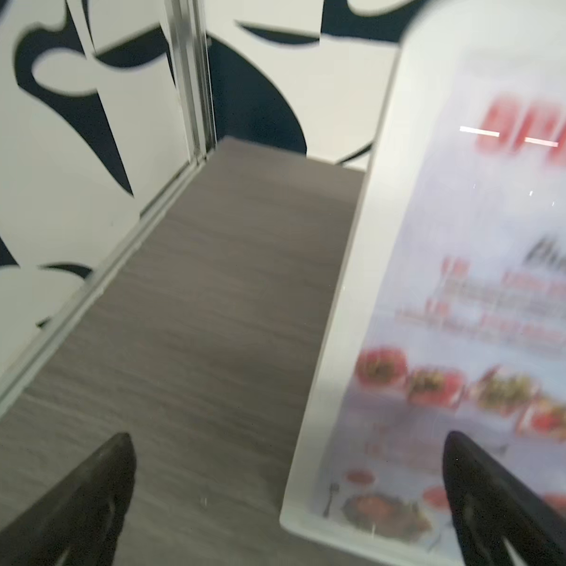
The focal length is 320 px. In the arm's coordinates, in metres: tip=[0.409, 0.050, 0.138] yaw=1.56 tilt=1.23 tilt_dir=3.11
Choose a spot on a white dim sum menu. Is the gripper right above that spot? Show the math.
White dim sum menu: at (545, 337)
Where the gripper would land: (265, 517)
Gap right in the image ≈ 0.070 m
Gap up in the image ≈ 0.019 m
Image right, in the arm's axes = (cos(yaw), sin(yaw)) = (cos(1.56), sin(1.56)) = (0.011, 1.000)
Image up, in the arm's axes = (-sin(yaw), cos(yaw)) = (-1.000, 0.011)
Move = gap right × image right + gap up × image up = 0.070 × (0.011, 1.000) + 0.019 × (-1.000, 0.011) = (-0.018, 0.070) m
New position = tip + move = (0.409, 0.050) + (-0.018, 0.070) = (0.391, 0.120) m
Length of the move = √((-0.018)² + 0.070²) = 0.072 m
Lined up (within 0.02 m)? 0.072 ≥ 0.02, so no
